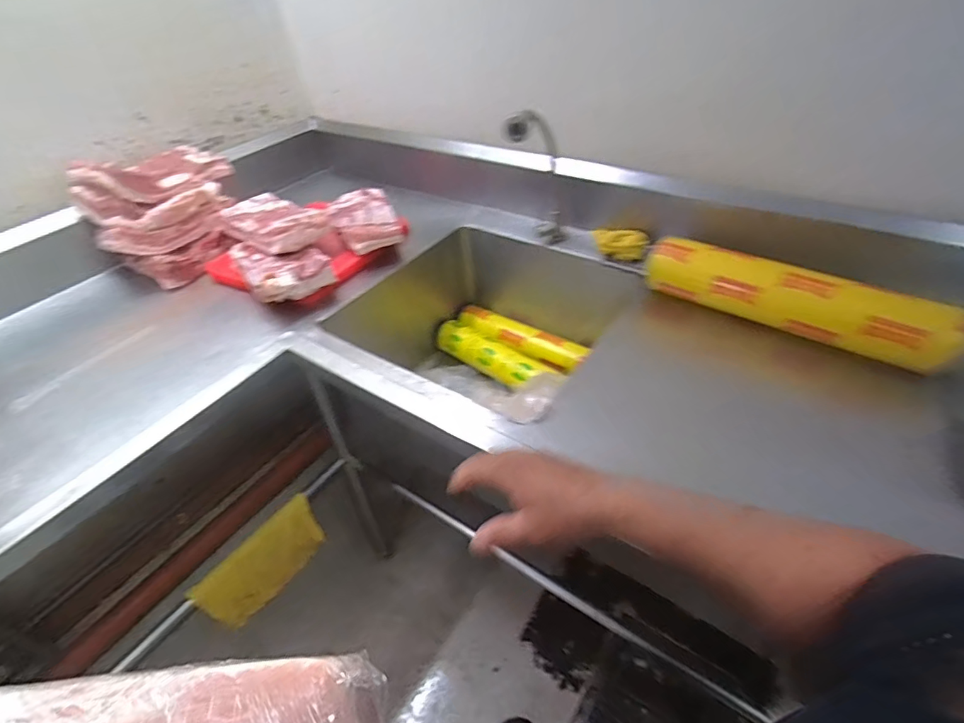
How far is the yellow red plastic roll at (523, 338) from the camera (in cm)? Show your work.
Edges: (458, 313), (581, 362)
Actual size: about 35.6 cm
Apparent size = sqrt((581 - 458)^2 + (362 - 313)^2) = 132 px
Focal length: about 490 px
Depth = focal length * actual size / apparent size = 490 * 35.6 / 132 = 132.2 cm
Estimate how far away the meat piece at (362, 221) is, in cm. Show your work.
Edges: (333, 228), (394, 208)
Actual size: about 15.4 cm
Apparent size = sqrt((394 - 333)^2 + (228 - 208)^2) = 64 px
Depth = focal length * actual size / apparent size = 490 * 15.4 / 64 = 117.9 cm
